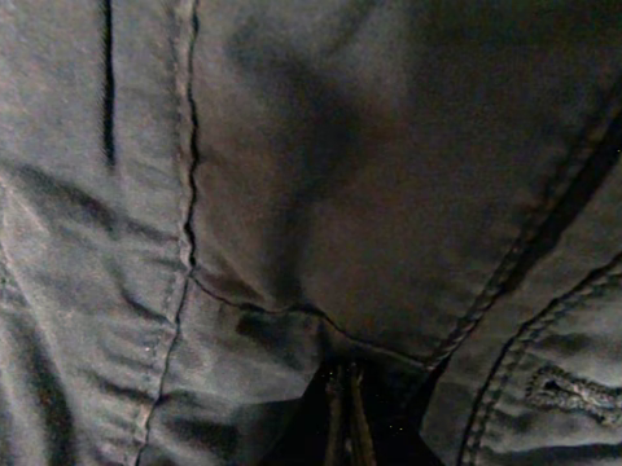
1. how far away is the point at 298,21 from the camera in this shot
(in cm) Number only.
6.8
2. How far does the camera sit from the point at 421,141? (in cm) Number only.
7.0
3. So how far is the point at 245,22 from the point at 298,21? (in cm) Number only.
0.9
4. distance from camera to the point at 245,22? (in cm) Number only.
7.0
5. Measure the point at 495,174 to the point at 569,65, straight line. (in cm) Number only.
2.0
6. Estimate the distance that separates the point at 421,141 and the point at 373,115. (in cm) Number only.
0.9
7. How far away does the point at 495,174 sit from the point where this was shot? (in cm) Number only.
7.1
